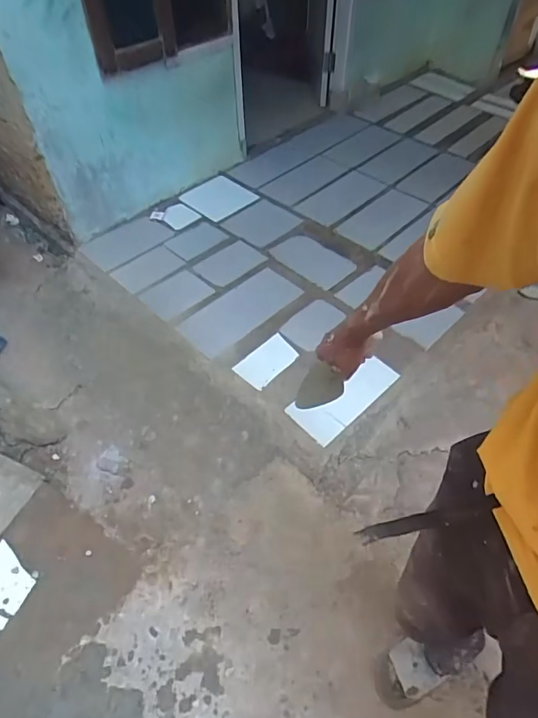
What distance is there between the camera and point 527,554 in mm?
447

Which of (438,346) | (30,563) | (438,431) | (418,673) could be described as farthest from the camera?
(438,346)

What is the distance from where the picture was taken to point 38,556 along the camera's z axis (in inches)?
56.40

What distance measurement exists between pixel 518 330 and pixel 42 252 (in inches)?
97.51

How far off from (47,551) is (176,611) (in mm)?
465

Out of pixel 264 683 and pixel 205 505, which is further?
pixel 205 505

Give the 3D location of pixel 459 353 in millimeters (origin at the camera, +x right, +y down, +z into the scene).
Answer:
(768, -21, 1828)

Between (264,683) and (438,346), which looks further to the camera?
(438,346)

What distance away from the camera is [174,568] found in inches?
56.45

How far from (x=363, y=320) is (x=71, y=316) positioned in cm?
171.3

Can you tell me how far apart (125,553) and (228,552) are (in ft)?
1.106

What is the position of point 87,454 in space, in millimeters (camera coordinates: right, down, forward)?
(-673, 355, 1688)

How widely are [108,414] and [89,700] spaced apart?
2.951ft

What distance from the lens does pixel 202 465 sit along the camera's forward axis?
1.620m

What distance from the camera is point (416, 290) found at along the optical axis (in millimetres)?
552

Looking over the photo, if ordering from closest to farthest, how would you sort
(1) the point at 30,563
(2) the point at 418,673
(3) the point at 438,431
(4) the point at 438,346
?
(2) the point at 418,673
(1) the point at 30,563
(3) the point at 438,431
(4) the point at 438,346

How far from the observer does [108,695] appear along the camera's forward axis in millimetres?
1228

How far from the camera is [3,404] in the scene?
1713mm

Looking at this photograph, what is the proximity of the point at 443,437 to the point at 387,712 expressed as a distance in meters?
0.846

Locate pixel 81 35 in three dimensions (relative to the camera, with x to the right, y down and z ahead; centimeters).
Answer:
(-73.5, -126.9, 178.2)

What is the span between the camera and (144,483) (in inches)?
64.85

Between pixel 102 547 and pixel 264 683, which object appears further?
pixel 102 547

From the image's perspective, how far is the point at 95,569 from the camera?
1427mm
